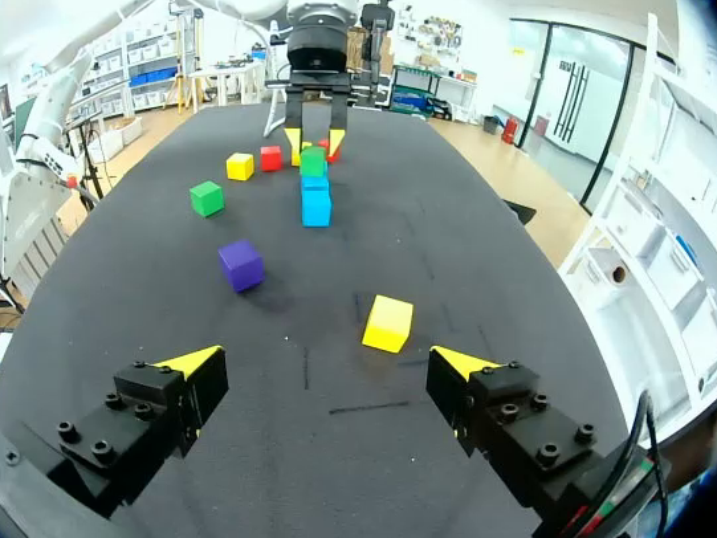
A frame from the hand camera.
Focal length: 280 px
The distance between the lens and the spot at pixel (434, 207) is 15.1 in.
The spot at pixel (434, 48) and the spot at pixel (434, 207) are 186.3 in apart.
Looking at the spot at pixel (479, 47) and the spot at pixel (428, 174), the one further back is the spot at pixel (479, 47).
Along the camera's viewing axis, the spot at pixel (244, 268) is 8.7 in out.
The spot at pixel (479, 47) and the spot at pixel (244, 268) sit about 211.4 in from each other.
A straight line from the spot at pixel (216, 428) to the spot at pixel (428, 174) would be 18.6 in long.
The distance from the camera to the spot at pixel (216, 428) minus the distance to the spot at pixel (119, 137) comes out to -66.6 in.
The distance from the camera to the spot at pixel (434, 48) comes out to 133.0 in.
